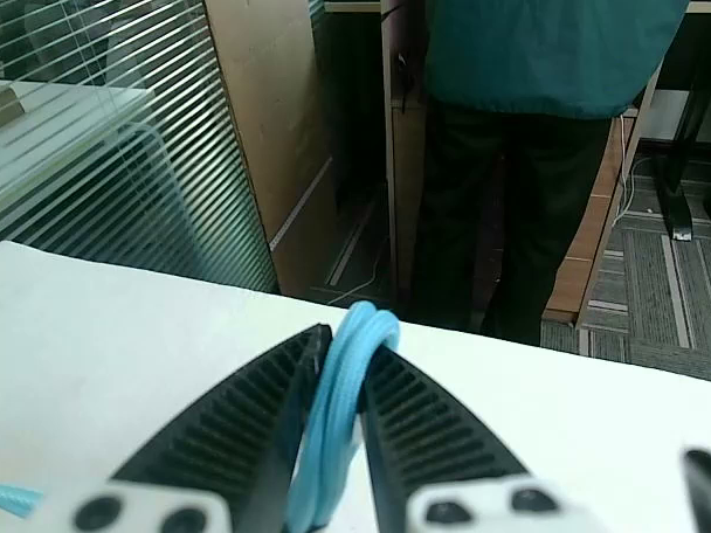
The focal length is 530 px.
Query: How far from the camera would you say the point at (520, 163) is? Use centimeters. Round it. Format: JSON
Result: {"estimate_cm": 108}
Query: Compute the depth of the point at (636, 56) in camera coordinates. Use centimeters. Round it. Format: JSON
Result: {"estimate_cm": 84}
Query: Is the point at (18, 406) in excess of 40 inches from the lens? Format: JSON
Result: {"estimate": false}
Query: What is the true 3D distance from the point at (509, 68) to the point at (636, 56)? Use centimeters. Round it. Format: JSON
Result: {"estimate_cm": 20}
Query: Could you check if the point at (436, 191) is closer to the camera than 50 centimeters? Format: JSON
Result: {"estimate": false}
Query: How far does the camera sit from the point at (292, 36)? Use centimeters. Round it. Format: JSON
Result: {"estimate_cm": 144}
